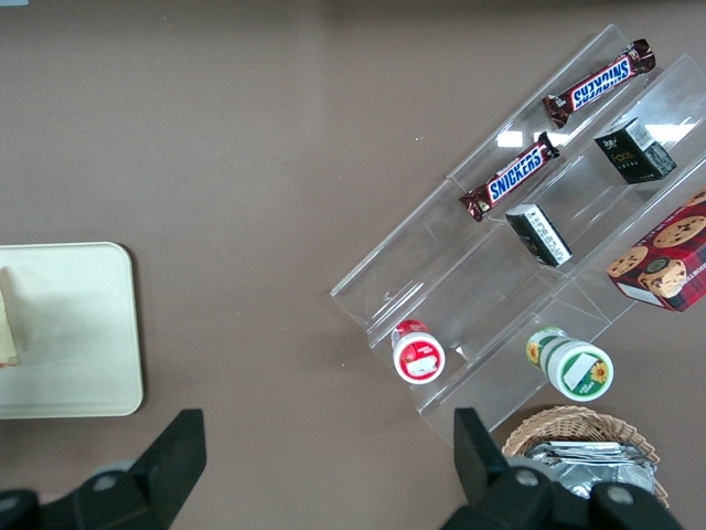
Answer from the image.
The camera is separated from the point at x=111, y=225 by 62.2 cm.
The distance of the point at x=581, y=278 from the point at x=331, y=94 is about 39.5 cm.
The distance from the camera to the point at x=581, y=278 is 50.8 cm.
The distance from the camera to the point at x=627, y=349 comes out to 62.8 cm.
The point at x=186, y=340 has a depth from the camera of 63.7 cm.
